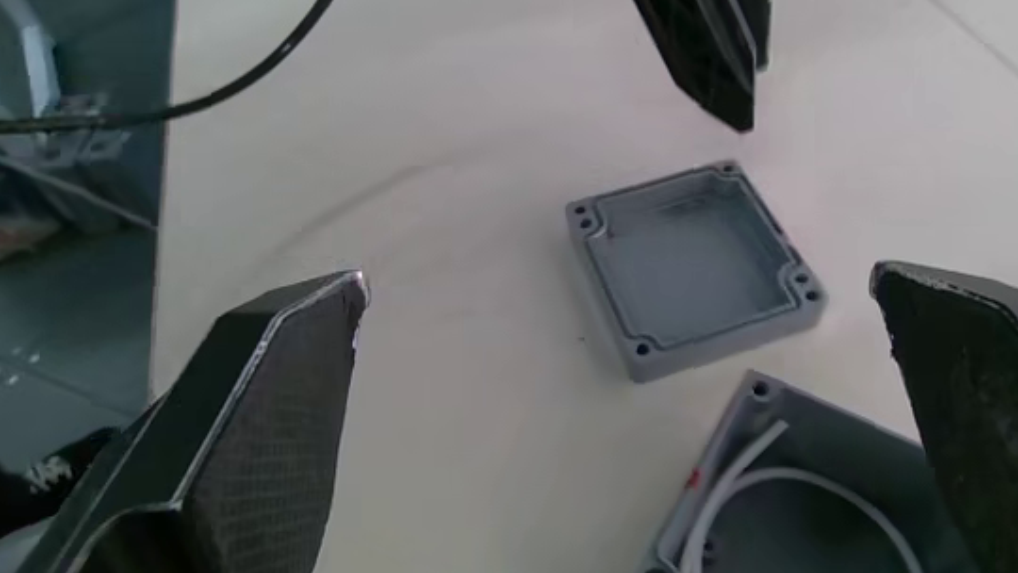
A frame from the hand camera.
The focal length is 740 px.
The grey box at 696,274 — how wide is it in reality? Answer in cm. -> 7.4 centimeters
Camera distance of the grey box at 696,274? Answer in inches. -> 10.7 inches
